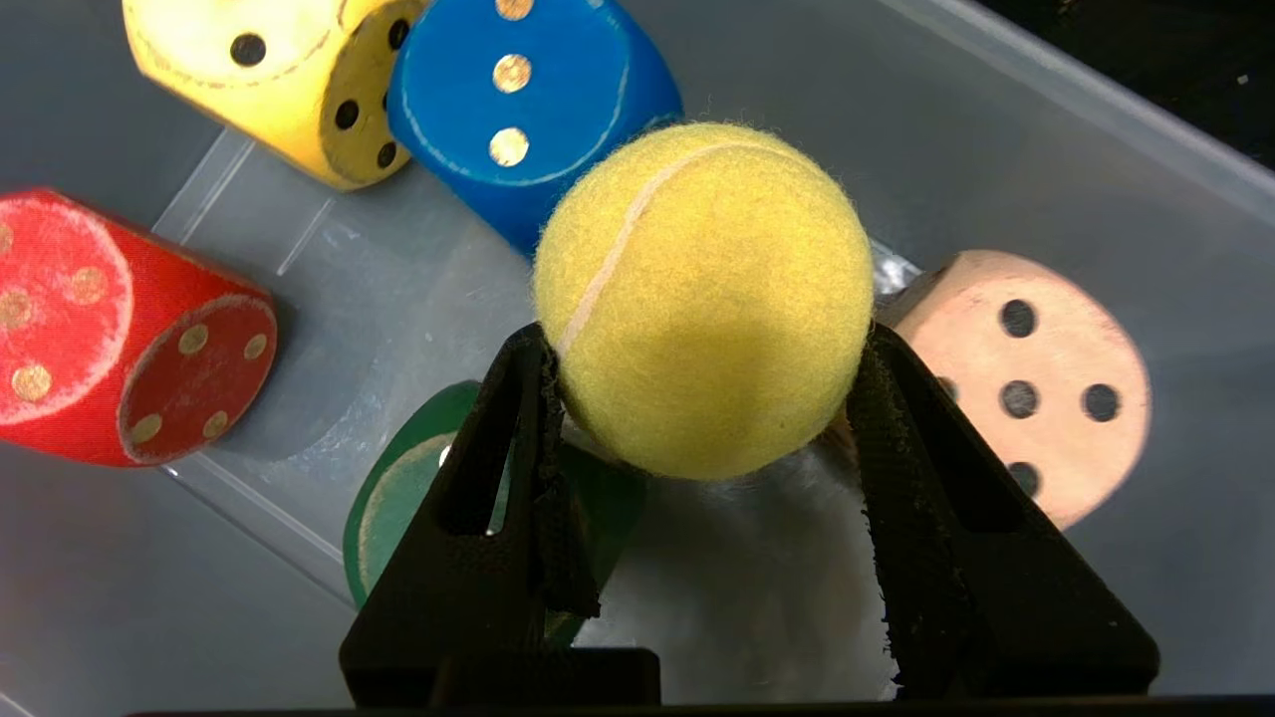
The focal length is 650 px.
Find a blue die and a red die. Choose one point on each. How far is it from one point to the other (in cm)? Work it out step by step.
Blue die: pixel (527, 99), depth ≈ 13.5 cm
Red die: pixel (100, 328), depth ≈ 12.8 cm
Gap across the image ≈ 9.7 cm
Depth gap = 13.5 - 12.8 = 0.7 cm
Total distance = √(gap across the image² + depth gap²) = √(9.7² + 0.7²) = 9.7 cm
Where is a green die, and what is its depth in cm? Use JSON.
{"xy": [397, 489], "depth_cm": 13.3}
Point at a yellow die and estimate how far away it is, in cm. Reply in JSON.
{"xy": [260, 79], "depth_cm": 13.1}
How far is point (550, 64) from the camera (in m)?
0.135
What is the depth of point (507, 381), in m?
0.096
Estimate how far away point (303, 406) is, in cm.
17.9
